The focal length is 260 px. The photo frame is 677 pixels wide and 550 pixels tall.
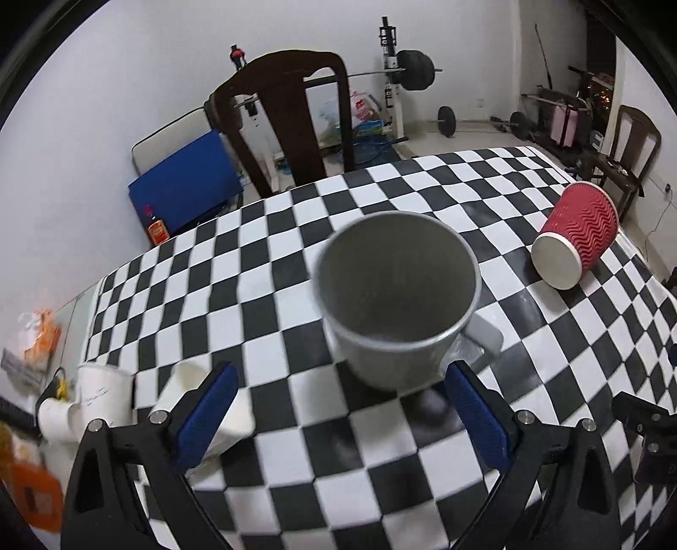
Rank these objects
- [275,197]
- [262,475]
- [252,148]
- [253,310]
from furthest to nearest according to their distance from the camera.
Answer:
[252,148], [275,197], [253,310], [262,475]

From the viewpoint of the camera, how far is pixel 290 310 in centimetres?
25.2

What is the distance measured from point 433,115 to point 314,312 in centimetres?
252.2

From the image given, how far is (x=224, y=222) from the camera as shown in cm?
36.1

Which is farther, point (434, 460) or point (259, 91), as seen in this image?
point (259, 91)

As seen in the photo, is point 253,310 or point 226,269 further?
point 226,269

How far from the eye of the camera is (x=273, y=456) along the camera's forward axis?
17.4 cm

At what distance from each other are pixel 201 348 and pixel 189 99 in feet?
6.613

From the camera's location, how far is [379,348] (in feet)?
0.359

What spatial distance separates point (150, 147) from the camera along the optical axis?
774 millimetres

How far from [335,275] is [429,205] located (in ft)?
0.691

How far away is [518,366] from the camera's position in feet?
0.591

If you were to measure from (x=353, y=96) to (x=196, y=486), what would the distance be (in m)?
1.931

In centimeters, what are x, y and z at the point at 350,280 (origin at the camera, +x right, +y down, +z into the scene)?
(0.6, -0.4, 17.2)

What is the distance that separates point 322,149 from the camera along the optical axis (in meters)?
1.900

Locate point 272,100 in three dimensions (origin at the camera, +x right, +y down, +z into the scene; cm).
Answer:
(-21.3, -57.2, 63.0)

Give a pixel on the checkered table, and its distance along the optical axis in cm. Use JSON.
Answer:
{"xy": [296, 457], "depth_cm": 17.2}

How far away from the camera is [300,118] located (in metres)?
0.696
